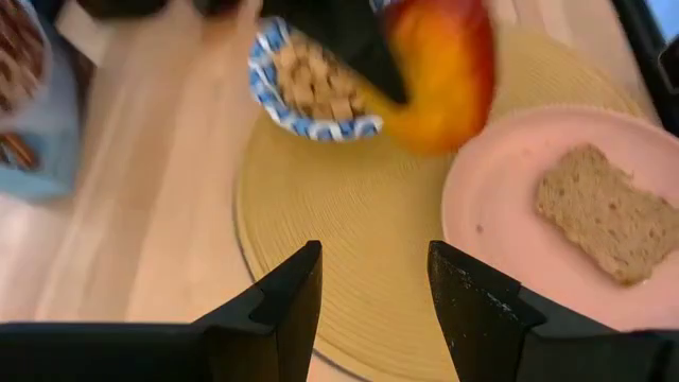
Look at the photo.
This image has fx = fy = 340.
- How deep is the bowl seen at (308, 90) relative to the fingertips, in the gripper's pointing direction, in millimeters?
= 254
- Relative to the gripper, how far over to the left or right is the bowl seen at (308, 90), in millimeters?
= 45 left
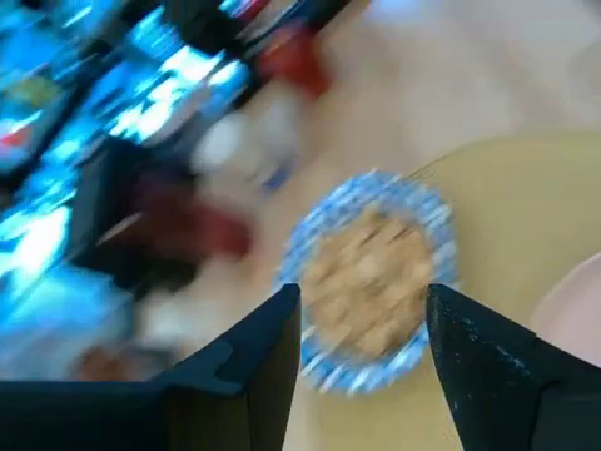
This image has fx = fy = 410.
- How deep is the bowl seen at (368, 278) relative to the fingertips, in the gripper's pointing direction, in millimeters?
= 213
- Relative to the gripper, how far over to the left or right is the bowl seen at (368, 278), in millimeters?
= 26 right
